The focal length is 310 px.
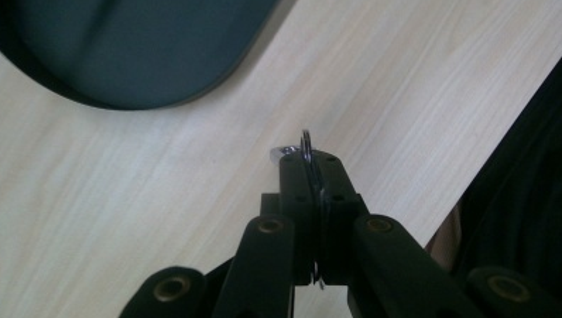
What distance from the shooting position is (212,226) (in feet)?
0.682

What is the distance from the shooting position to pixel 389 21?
0.200 meters

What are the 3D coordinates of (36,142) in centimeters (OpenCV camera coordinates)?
(-15.1, -1.0, 18.6)

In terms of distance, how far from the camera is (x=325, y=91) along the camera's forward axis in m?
0.202

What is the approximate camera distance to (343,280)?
8.4 centimetres

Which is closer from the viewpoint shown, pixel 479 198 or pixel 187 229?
pixel 187 229

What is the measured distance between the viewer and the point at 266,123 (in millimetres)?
201

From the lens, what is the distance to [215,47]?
7.52 inches

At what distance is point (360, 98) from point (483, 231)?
0.561ft

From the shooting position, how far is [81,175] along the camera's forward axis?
192 mm

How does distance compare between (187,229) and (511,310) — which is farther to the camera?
(187,229)

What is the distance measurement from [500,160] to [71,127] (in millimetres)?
327

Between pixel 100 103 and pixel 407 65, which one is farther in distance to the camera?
pixel 407 65

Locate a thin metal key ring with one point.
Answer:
(307, 153)

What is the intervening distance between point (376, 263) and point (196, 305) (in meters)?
0.035

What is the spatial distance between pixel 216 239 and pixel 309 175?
12.9 centimetres

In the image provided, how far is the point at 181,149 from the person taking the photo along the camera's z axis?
7.75 inches

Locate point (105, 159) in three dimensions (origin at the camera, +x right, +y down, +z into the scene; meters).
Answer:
(-0.111, 0.000, 0.192)
